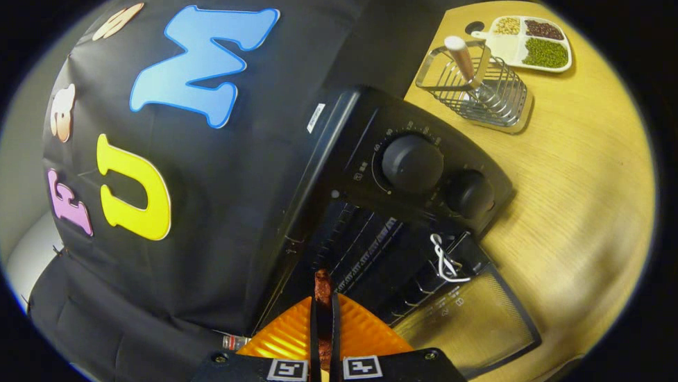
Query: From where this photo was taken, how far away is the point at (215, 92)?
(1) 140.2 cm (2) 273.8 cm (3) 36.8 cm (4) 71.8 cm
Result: (3) 36.8 cm
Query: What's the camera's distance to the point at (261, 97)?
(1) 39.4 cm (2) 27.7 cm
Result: (1) 39.4 cm
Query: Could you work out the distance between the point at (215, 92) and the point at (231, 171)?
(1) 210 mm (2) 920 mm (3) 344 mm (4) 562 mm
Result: (1) 210 mm
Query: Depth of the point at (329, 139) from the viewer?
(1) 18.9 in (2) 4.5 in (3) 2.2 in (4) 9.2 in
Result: (2) 4.5 in
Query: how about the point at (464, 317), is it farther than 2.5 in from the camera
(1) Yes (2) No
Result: (1) Yes
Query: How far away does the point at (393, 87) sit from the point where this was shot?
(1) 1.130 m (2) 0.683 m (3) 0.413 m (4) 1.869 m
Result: (3) 0.413 m
